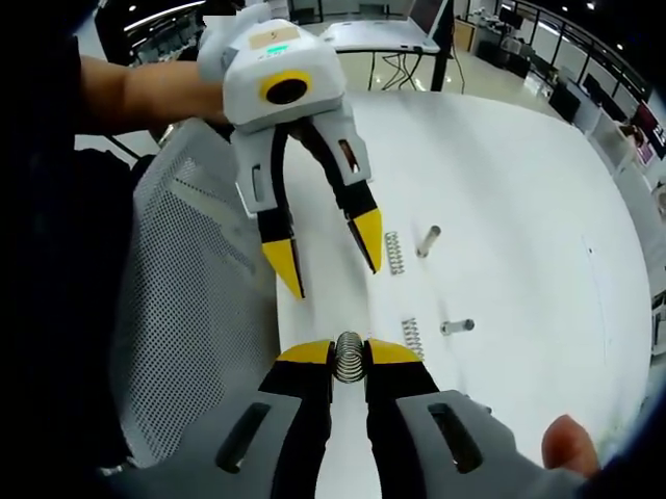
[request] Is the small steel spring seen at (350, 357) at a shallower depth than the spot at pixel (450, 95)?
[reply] Yes.
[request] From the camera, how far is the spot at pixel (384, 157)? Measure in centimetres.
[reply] 33.4 centimetres.
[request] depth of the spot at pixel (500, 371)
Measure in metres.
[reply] 0.186 metres.
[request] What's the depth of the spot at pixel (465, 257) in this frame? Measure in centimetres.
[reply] 25.4 centimetres.
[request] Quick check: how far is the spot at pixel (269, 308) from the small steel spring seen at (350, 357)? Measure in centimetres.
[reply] 21.6 centimetres.
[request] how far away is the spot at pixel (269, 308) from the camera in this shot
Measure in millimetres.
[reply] 292 millimetres.
